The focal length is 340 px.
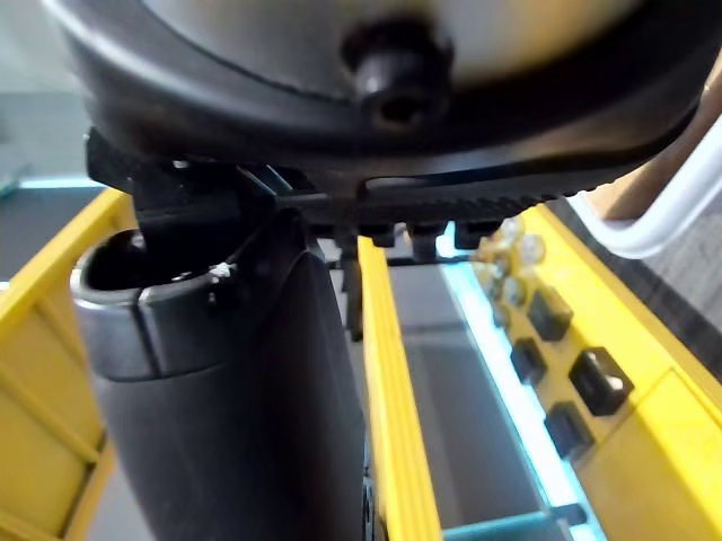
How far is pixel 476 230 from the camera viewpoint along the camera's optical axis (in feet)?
0.340

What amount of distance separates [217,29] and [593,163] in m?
0.068

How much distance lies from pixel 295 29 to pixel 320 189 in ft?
0.097

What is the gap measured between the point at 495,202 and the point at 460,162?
0.023 meters

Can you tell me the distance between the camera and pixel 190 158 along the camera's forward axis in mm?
59

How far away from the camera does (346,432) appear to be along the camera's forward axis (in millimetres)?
84

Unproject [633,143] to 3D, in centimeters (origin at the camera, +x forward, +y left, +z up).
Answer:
(6.3, -4.9, 2.4)

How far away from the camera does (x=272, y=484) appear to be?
0.207ft

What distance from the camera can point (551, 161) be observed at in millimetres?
65

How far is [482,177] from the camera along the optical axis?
6.8cm

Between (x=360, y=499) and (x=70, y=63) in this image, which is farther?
(x=360, y=499)

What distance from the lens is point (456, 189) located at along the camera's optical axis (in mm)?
73

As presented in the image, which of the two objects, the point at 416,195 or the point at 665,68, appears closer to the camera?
the point at 665,68

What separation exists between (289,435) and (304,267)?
0.032 meters

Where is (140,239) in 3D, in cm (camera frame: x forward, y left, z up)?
(6.5, 4.3, 0.7)

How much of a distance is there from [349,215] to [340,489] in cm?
6.5

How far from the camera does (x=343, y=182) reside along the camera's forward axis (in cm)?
6.9

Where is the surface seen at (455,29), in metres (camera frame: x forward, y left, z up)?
(0.049, -0.013, 0.035)

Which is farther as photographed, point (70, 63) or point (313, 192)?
point (313, 192)

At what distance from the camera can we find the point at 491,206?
0.265 feet

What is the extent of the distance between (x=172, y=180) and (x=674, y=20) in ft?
0.275
